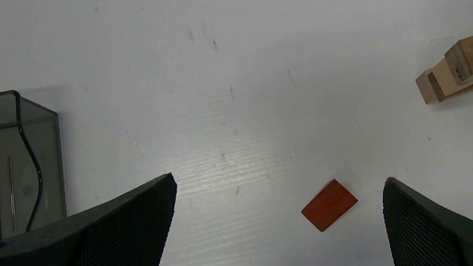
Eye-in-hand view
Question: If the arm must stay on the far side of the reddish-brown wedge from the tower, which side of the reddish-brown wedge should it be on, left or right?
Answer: left

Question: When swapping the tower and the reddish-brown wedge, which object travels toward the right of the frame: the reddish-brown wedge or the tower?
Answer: the reddish-brown wedge

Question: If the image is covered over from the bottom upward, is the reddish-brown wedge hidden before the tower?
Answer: yes

